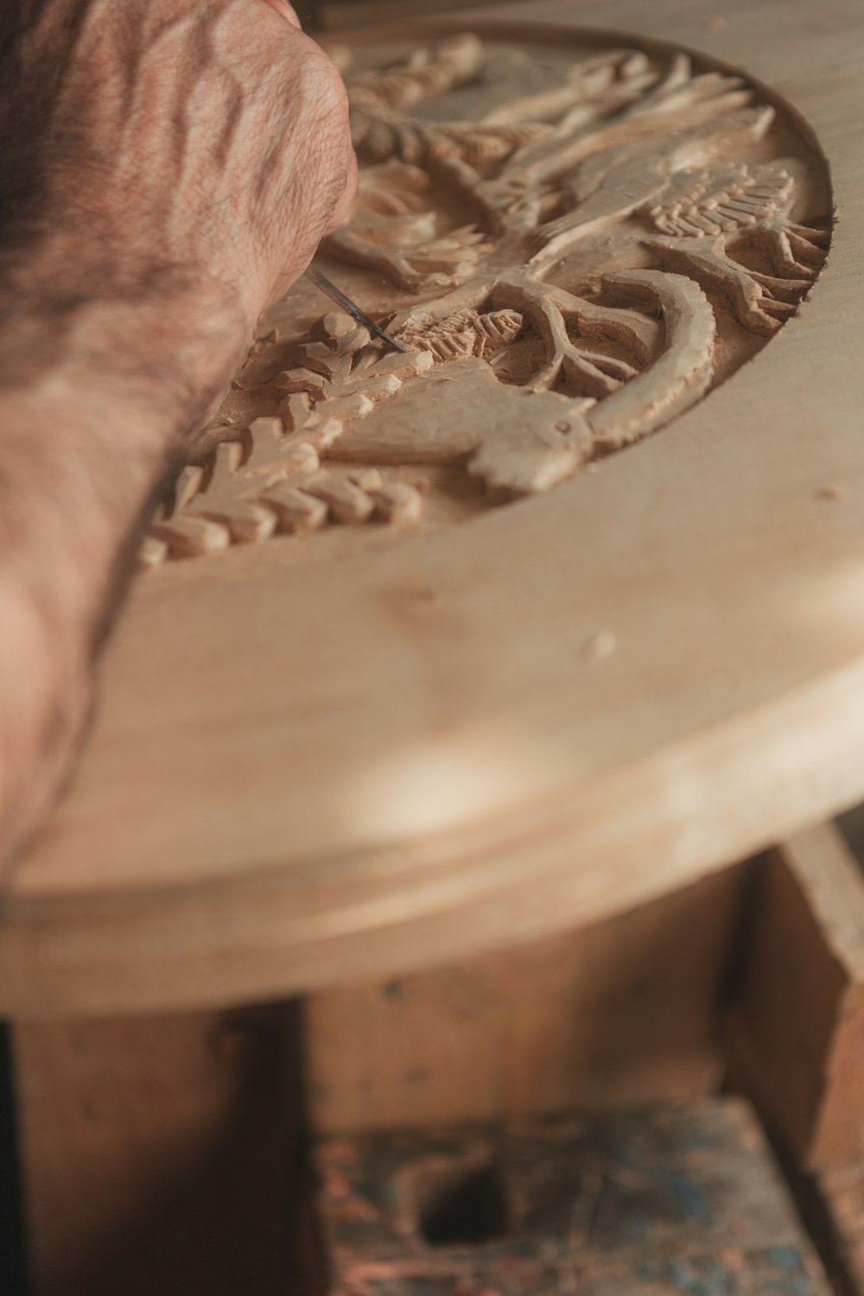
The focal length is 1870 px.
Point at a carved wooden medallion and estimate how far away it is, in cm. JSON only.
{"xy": [511, 288], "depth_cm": 59.7}
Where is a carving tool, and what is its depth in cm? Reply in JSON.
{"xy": [352, 308], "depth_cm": 60.2}
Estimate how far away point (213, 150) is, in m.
0.57
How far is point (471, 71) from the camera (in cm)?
80.7
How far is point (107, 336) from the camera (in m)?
0.50
